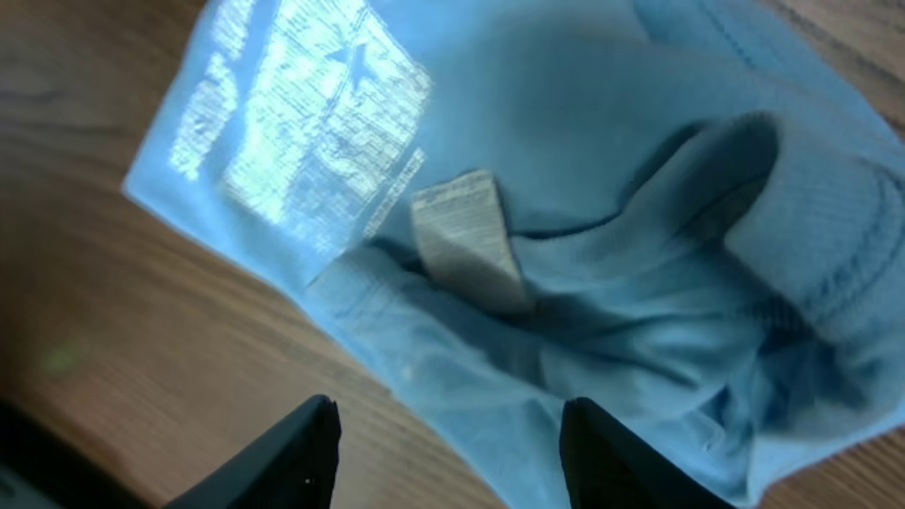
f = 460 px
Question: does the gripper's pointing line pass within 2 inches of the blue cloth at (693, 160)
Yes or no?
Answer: no

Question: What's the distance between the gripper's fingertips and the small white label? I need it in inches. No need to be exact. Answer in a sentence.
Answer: The separation between the fingertips and the small white label measures 4 inches.

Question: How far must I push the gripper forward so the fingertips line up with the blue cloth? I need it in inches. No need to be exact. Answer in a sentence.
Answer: The gripper's remaining advance to be level with the blue cloth is 3 inches.

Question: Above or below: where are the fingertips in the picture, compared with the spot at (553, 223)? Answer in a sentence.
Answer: In the picture, the fingertips are below the spot at (553, 223).

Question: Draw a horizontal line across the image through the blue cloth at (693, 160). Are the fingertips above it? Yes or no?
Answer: No.

